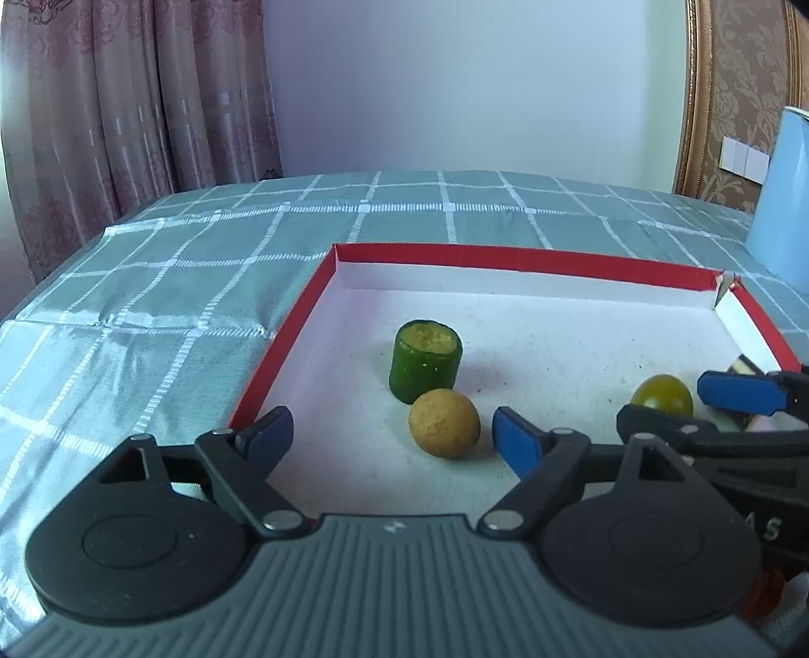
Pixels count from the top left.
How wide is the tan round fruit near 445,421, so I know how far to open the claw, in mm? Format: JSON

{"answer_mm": 27}

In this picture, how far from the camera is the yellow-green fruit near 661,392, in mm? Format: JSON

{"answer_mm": 138}

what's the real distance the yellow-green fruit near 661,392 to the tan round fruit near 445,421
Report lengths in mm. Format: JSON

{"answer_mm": 102}

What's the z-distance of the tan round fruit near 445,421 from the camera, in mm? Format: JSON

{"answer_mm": 142}

